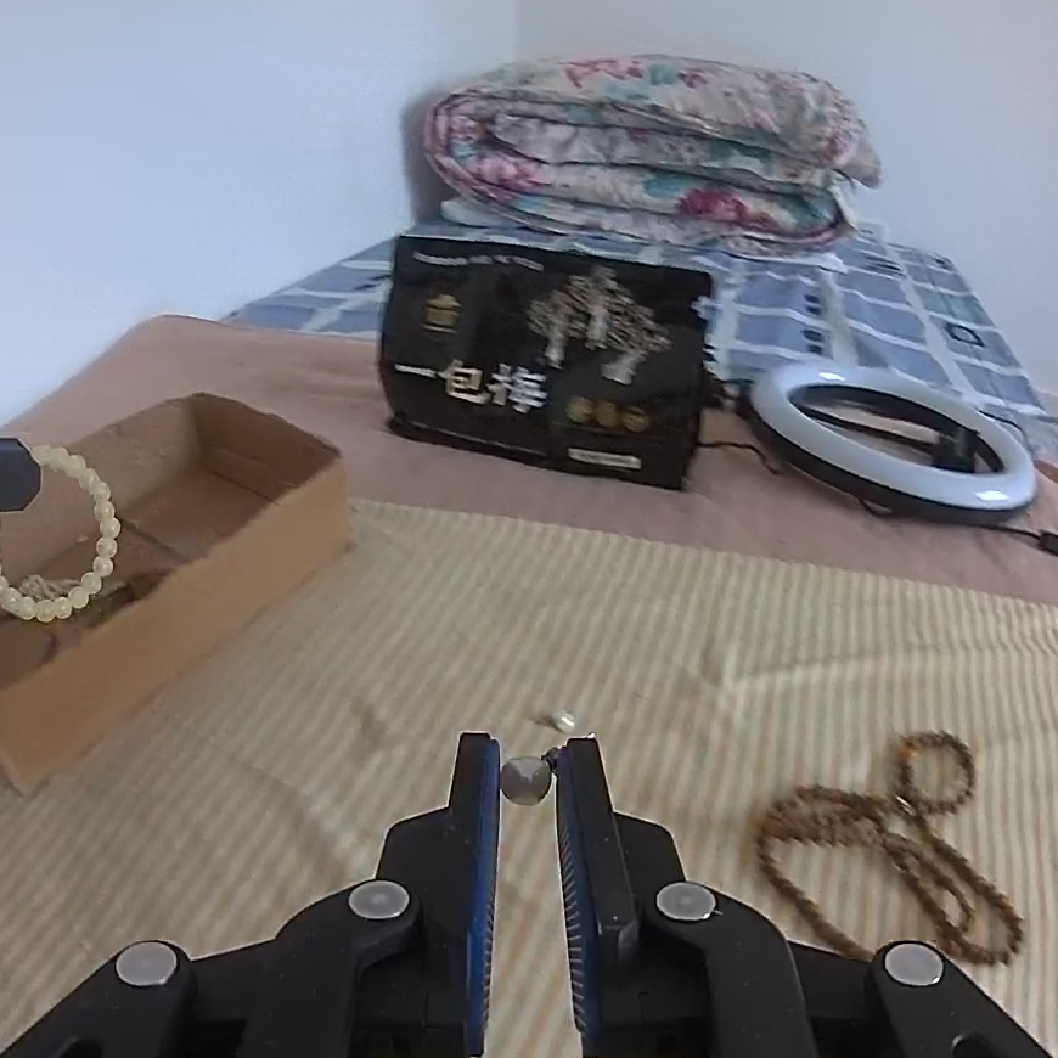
Which edge of the photo, right or left, is the cardboard box at x=253, y=552 nearer to?
left
Which vertical line of a 3x3 composition grid lies farther from the striped cloth at x=291, y=809: right or left?
right
